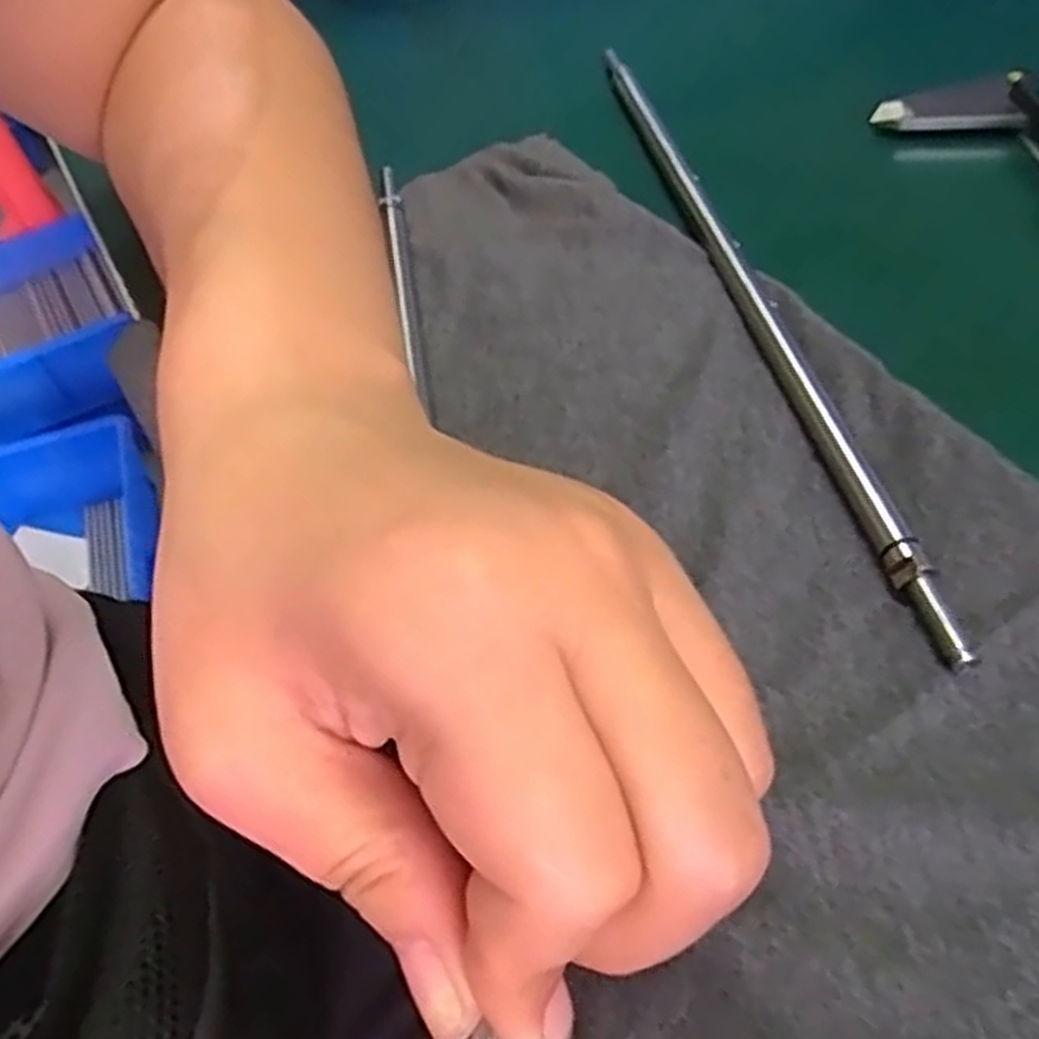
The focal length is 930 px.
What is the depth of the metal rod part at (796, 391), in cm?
25.3
